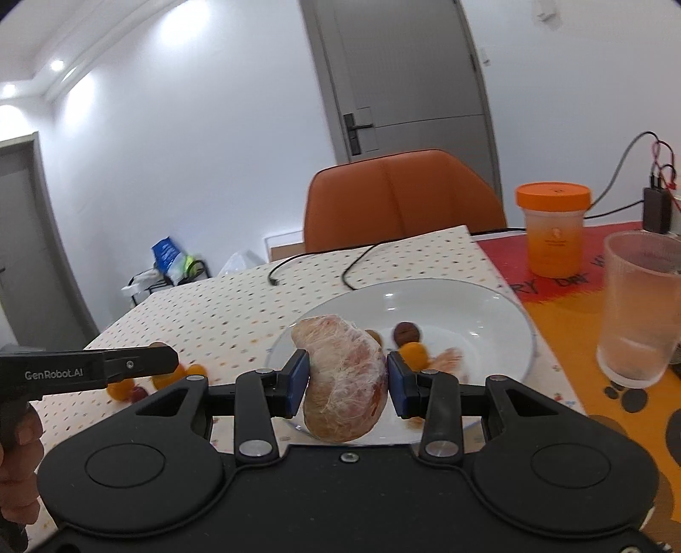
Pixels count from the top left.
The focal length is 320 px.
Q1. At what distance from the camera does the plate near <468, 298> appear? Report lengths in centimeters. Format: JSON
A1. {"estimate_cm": 28.2}

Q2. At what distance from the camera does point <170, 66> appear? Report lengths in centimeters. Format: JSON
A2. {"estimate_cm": 148.3}

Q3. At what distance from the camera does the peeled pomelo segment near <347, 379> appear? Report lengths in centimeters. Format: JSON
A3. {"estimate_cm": 12.1}

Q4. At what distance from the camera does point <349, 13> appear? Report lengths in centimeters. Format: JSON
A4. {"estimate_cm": 131.3}

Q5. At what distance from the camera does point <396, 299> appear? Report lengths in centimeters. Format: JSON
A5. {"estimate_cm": 32.3}

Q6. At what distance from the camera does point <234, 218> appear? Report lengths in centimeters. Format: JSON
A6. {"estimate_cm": 187.8}

